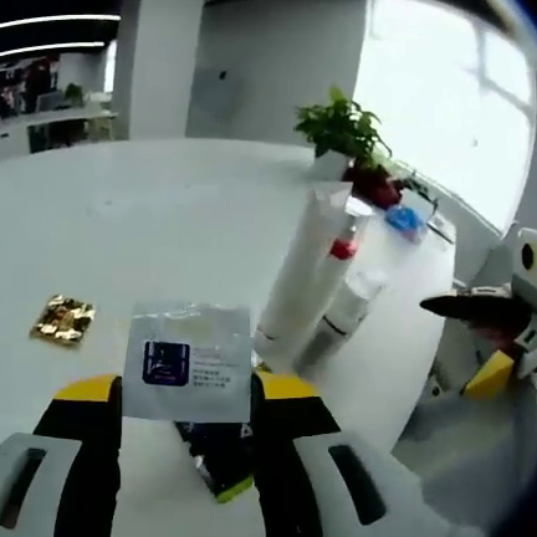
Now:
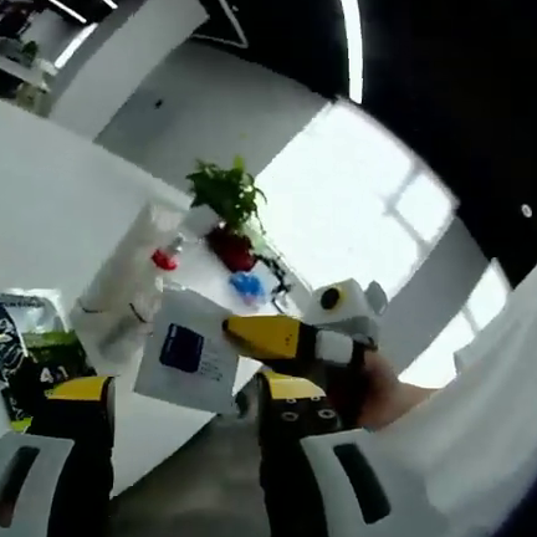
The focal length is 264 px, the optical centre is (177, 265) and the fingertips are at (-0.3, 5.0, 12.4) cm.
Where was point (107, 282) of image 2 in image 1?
[289, 302]
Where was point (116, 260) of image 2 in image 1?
[293, 273]
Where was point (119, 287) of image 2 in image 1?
[305, 301]
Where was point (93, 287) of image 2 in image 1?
[275, 310]
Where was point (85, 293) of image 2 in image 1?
[265, 319]
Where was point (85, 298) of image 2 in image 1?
[267, 324]
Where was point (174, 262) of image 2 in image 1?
[354, 246]
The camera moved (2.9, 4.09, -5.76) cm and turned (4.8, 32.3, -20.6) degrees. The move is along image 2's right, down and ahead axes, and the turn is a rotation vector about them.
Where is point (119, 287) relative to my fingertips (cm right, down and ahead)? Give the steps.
In image 1: (305, 301)
Lens distortion: too large to triangulate
Estimated depth ≈ 28.8 cm
Right of the camera = (x − centre x) × depth / focal length = (119 − 177) × 28.8 / 264 = -6.3 cm
Down from the camera = (y − centre y) × depth / focal length = (287 − 265) × 28.8 / 264 = 2.4 cm
From the fingertips = (right, down, depth) − fingertips = (-6.3, 2.4, 28.8) − (-0.3, 5.0, 12.4) = (-6.0, -2.6, 16.4) cm
Between the fingers? no
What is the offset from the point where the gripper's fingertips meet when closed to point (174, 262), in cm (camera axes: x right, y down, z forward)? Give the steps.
In image 1: (354, 246)
Lens distortion: too large to triangulate
Estimated depth ≈ 32.0 cm
Right of the camera = (x − centre x) × depth / focal length = (174 − 177) × 32.0 / 264 = -0.4 cm
Down from the camera = (y − centre y) × depth / focal length = (262 − 265) × 32.0 / 264 = -0.4 cm
From the fingertips = (right, down, depth) − fingertips = (-0.4, -0.4, 32.0) − (-0.3, 5.0, 12.4) = (-0.1, -5.4, 19.6) cm
Between the fingers? no
